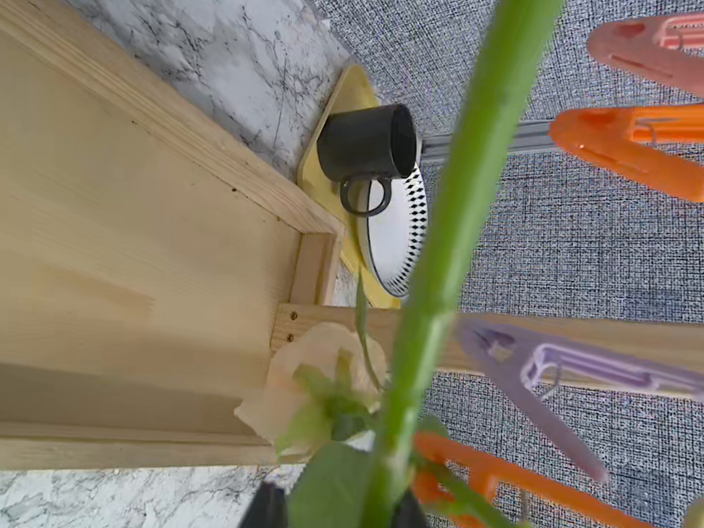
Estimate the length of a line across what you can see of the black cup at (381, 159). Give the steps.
Physical span: about 11.5 cm
Edges: (323, 171), (417, 153)
Apparent span = sqrt((417 - 323)^2 + (171 - 153)^2) = 96 px
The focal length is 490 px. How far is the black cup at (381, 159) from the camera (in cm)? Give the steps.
Distance = focal length * physical span / apparent span = 490 * 11.5 / 96 = 58.7 cm
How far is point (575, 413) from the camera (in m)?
0.71
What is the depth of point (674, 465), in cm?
63.6
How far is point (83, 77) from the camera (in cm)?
31.8
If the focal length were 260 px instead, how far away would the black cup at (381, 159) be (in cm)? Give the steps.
Distance = focal length * physical span / apparent span = 260 * 11.5 / 96 = 31.1 cm
